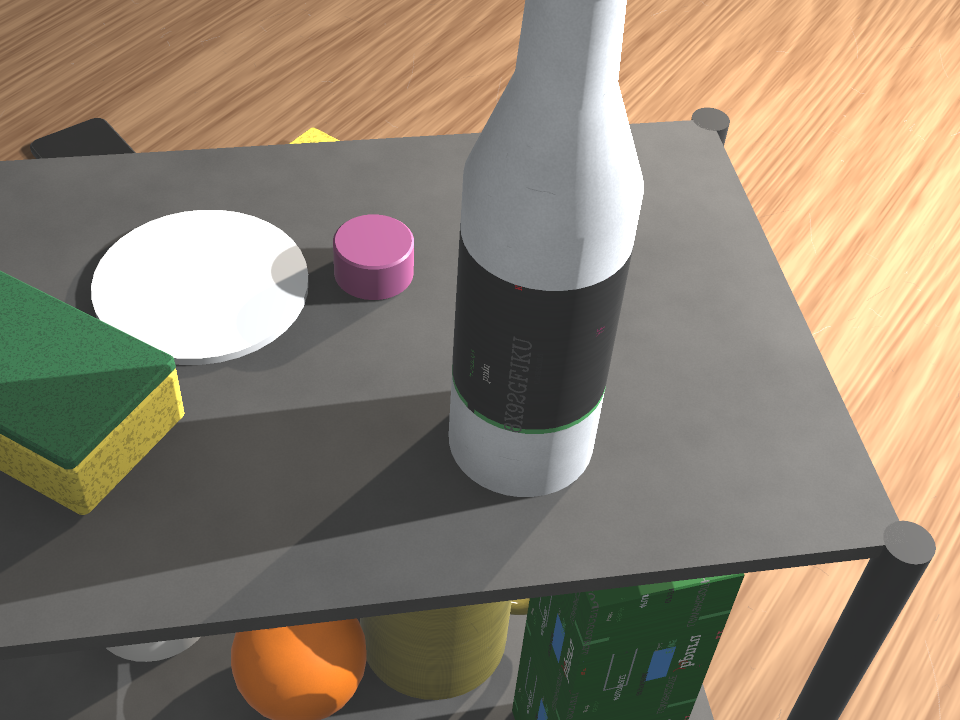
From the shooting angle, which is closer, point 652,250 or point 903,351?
point 652,250

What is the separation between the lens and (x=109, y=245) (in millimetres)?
577

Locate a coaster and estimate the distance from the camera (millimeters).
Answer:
(202,285), 557 millimeters

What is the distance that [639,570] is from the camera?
473mm

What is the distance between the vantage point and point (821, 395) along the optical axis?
539mm

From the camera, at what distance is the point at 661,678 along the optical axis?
61.5 centimetres

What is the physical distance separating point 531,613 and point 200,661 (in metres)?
0.229

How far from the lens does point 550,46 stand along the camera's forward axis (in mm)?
359

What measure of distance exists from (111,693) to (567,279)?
18.74 inches

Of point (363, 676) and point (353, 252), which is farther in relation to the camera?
point (363, 676)

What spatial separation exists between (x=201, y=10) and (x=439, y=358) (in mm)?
834

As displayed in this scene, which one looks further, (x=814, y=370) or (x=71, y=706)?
(x=71, y=706)

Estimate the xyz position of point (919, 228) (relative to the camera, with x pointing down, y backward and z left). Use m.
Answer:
(-0.115, -1.084, -0.383)

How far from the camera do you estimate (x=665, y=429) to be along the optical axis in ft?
1.709

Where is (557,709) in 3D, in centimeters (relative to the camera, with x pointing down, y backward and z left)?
(17.8, -63.5, -4.0)

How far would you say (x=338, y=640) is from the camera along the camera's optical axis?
0.701 meters

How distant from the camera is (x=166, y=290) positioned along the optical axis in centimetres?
55.4

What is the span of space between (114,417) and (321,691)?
0.938 ft
